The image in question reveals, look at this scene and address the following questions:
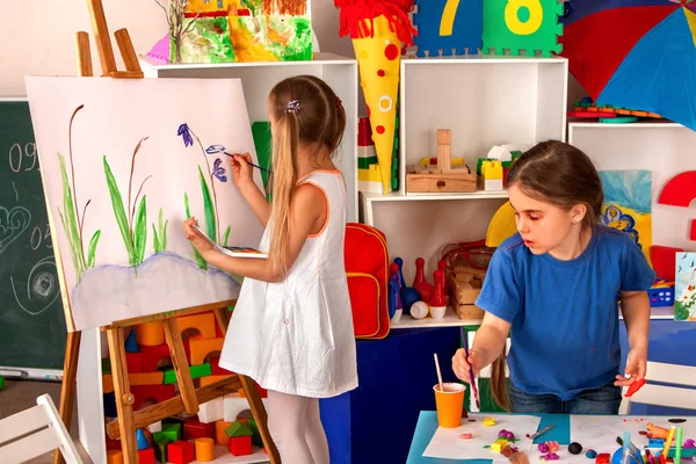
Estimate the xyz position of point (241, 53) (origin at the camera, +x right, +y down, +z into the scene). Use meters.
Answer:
(-0.32, -0.54, 2.75)

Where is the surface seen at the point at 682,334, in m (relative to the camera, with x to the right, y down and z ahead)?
(1.07, 0.33, 2.90)

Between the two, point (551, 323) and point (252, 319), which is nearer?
point (551, 323)

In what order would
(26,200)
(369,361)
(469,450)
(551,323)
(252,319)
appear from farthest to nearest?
(26,200), (369,361), (252,319), (551,323), (469,450)

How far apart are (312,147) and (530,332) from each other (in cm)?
73

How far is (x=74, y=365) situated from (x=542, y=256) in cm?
136

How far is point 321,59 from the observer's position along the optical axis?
281 centimetres

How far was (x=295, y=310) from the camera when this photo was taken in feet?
7.66

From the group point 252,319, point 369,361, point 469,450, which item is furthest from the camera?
point 369,361

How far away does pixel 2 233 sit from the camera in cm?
375

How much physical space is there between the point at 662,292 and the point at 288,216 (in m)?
1.41

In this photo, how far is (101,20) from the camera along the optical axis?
94.9 inches

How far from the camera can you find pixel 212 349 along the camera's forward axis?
3.05 meters

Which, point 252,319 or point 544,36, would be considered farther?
point 544,36

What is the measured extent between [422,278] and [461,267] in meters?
0.14

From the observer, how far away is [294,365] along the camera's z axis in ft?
7.72

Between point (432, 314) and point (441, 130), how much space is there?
60 centimetres

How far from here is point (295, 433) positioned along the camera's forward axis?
7.88ft

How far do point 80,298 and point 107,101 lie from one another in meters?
0.51

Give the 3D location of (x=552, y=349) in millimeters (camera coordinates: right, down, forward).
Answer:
(448, 258, 1986)

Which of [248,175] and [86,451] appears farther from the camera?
[86,451]

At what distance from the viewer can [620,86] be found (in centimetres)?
283

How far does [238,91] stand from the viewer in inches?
102
